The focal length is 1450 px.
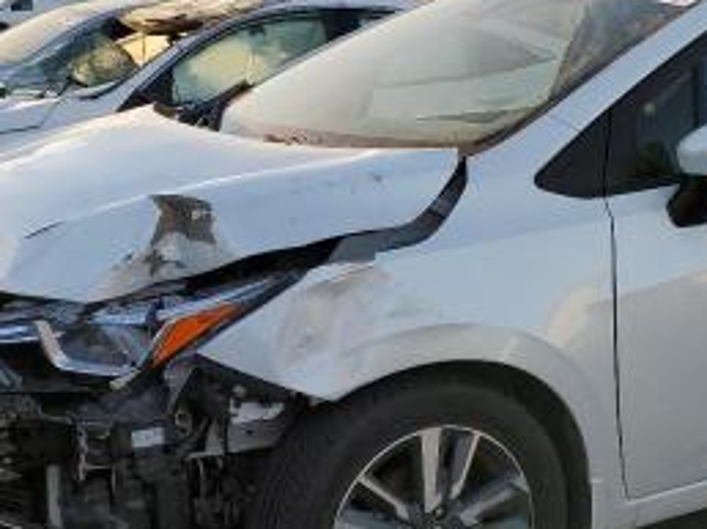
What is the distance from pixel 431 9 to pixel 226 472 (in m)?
2.07

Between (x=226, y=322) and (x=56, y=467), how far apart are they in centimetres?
52

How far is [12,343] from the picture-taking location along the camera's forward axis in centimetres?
332

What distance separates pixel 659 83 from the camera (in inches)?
145

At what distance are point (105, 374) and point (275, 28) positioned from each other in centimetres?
491

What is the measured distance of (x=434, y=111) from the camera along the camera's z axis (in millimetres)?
4033

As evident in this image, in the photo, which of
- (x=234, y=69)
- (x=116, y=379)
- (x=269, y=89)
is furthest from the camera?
(x=234, y=69)

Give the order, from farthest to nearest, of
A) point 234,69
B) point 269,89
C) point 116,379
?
point 234,69 > point 269,89 > point 116,379

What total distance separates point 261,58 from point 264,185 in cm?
444

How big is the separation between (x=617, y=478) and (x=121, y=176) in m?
1.45

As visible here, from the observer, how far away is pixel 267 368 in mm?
3157

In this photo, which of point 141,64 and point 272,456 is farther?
point 141,64

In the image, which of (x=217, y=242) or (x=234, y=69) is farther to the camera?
(x=234, y=69)

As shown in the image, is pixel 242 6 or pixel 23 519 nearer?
pixel 23 519

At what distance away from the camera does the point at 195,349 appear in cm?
320

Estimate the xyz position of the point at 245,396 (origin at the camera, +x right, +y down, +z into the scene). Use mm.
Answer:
(-235, 290, 3222)

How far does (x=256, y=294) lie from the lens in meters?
3.24

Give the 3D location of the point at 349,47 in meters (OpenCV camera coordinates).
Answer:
(-0.01, -0.71, 4.85)

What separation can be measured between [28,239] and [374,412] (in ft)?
2.98

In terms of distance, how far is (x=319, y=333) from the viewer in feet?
10.5

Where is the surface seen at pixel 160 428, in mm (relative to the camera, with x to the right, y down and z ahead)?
(-416, 359, 3207)

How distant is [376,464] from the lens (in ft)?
10.8

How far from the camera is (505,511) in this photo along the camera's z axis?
137 inches
